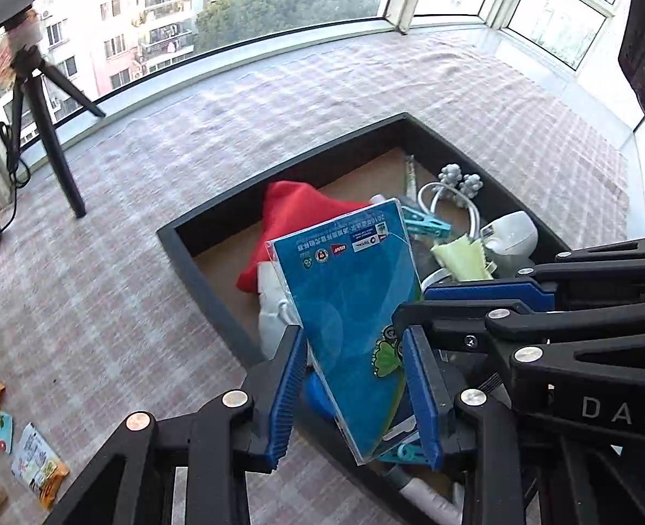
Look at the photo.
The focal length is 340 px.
Work out which of the flat blue packet at pixel (351, 291) and the spot at (160, 31) is closer to the camera. Reply in plain English.
=> Of the two, the flat blue packet at pixel (351, 291) and the spot at (160, 31), the one nearest the camera is the flat blue packet at pixel (351, 291).
Work out which of the spot at (575, 283) and the spot at (302, 434) is closer to the camera. Reply in plain English.
=> Of the two, the spot at (575, 283) and the spot at (302, 434), the one nearest the camera is the spot at (575, 283).
Work out which of the spot at (533, 97) and the spot at (301, 227) is closer to the camera. Reply in plain English.
=> Of the two, the spot at (533, 97) and the spot at (301, 227), the one nearest the camera is the spot at (301, 227).
Work out which of the spot at (199, 111) and the spot at (293, 26) is closer to the camera. Reply in plain English.
=> Of the two, the spot at (199, 111) and the spot at (293, 26), the one nearest the camera is the spot at (199, 111).
